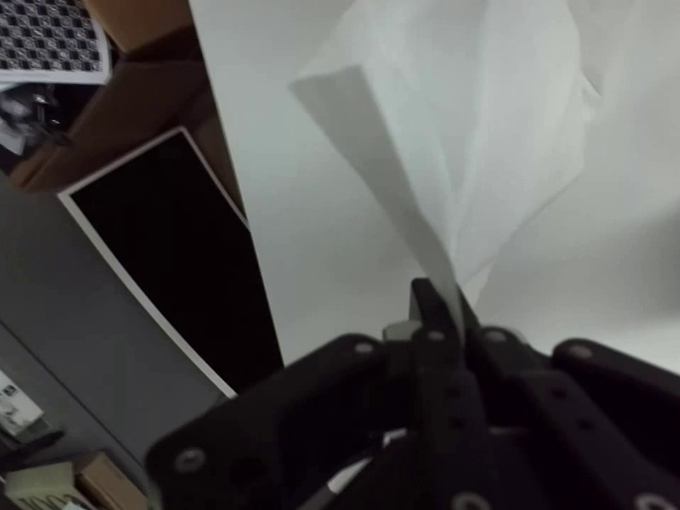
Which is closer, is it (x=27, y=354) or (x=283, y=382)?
(x=283, y=382)

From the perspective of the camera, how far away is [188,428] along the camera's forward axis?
9.3 centimetres

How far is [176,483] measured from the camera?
8.0cm

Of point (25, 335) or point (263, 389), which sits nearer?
point (263, 389)

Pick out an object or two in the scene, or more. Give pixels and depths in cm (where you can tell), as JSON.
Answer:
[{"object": "cardboard box", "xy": [135, 98], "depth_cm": 108.4}, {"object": "tissue", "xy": [411, 141]}]

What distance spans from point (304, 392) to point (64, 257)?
1328 millimetres

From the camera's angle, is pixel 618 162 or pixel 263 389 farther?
pixel 618 162

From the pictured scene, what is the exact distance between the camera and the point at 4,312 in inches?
44.43

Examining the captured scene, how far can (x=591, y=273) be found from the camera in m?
0.511

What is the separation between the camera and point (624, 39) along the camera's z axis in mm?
397

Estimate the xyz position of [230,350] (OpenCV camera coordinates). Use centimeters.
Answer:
(-27.2, 23.9, 129.2)

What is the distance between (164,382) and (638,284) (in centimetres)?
115.5

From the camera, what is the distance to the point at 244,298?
1.360m

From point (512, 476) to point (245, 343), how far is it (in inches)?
50.54

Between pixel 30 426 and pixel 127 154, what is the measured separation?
2.230 feet

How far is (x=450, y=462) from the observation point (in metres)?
0.077

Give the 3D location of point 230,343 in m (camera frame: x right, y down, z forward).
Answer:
(-0.273, 0.222, 1.298)

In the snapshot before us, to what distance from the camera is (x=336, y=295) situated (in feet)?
2.173
